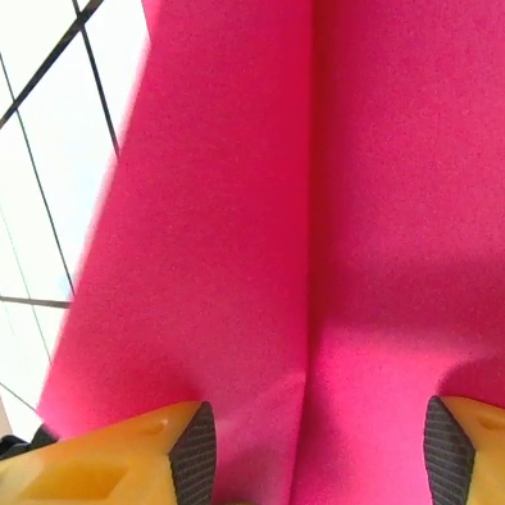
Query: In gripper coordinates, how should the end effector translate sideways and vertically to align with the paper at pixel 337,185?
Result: right 0.3 centimeters, up 3.8 centimeters
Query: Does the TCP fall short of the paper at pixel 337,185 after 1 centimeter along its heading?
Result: yes
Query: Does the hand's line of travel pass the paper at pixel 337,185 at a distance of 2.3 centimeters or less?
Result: no
